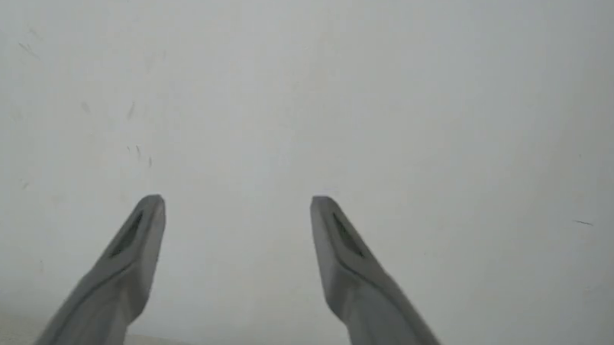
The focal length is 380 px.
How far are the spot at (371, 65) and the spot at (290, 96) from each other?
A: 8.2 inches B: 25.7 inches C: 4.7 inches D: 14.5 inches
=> C
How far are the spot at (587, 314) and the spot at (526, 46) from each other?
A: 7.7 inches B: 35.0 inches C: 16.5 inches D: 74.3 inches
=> C
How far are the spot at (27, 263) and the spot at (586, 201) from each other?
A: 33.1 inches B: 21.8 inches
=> A
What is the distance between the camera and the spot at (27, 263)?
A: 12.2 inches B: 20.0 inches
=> B
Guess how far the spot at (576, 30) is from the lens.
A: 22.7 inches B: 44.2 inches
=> A
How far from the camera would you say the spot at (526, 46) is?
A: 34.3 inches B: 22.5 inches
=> B
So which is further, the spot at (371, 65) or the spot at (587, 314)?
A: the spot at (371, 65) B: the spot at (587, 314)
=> B
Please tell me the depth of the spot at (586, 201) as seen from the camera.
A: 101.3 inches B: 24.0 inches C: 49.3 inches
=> B
